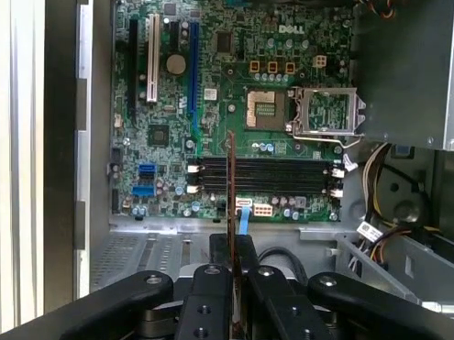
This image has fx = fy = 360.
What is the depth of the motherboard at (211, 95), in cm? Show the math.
Actual size ≈ 24.4 cm
Opposite edges: (112, 92), (354, 100)
Size in the image = √((354 − 112)² + (100 − 92)²) = 242 px
Depth = focal length × actual size / size in the image = 360 × 24.4 / 242 = 36.3 cm
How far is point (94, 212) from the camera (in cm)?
33.2
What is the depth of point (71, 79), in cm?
22.0
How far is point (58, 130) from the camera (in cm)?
22.2
